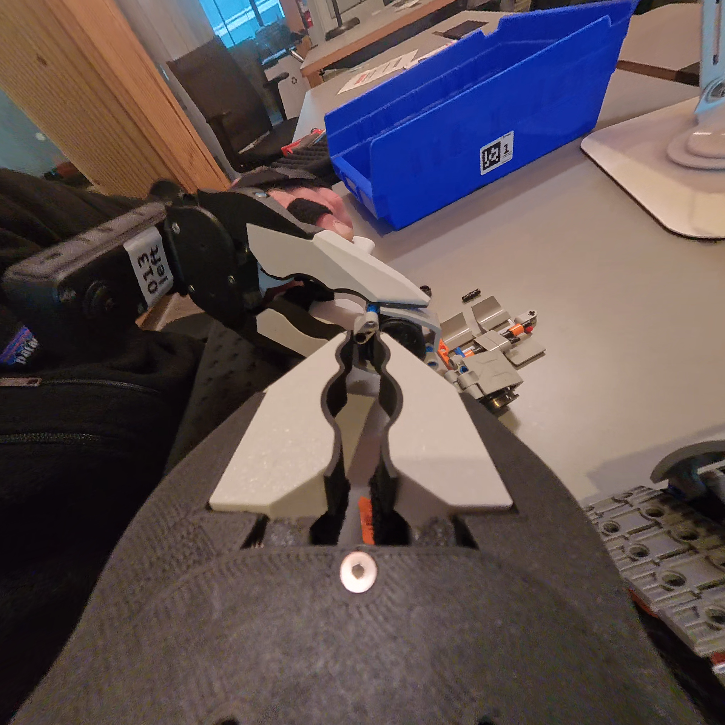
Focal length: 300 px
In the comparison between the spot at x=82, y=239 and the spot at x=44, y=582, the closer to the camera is the spot at x=82, y=239.
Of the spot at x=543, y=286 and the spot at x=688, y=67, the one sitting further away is the spot at x=688, y=67.
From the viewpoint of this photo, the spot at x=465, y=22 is 1.130 m away.
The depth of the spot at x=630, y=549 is 0.105 m.
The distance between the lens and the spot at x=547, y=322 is 0.229 m.
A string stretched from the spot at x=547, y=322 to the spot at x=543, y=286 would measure 0.040 m.
